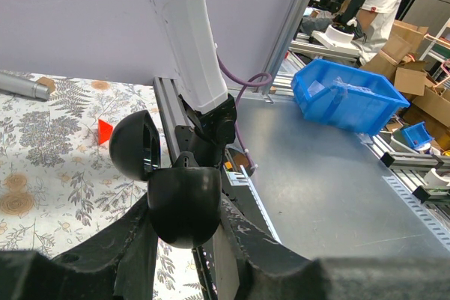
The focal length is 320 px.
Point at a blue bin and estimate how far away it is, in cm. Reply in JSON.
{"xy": [350, 99], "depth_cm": 76.7}
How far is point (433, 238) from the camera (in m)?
0.584
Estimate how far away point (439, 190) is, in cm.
67.3
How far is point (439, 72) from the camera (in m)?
3.185
